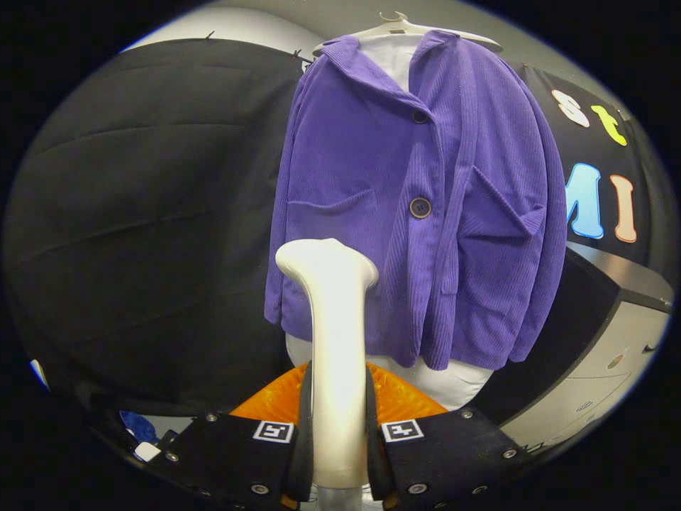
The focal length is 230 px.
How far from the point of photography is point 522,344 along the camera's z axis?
207mm

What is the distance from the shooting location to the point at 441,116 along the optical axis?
0.191 metres

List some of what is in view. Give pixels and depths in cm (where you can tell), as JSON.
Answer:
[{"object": "pale hanger", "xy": [404, 30]}, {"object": "grey cabinet", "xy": [606, 355]}, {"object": "white garment steamer", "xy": [335, 355], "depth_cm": 11.7}, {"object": "button-front jacket", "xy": [415, 213], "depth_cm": 22.5}]

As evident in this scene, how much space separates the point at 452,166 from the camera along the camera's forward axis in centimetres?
19.7

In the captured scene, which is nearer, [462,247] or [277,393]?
[277,393]

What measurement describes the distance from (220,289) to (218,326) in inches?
6.98

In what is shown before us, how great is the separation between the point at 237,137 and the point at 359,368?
0.866 m

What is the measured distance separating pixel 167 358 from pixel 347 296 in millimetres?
913

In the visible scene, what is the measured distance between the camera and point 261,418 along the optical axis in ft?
0.240

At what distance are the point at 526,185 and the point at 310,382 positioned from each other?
27.7cm

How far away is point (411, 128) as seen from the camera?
21.1 cm

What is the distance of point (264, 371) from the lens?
37.85 inches

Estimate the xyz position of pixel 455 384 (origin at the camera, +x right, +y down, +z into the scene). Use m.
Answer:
(0.148, 0.187, 0.227)

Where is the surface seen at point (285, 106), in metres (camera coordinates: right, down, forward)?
(-0.233, -0.743, 0.785)

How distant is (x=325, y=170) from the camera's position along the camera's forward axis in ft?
0.923

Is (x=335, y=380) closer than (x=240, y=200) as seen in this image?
Yes

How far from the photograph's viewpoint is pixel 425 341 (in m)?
0.227

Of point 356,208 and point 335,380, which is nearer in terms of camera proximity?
point 335,380
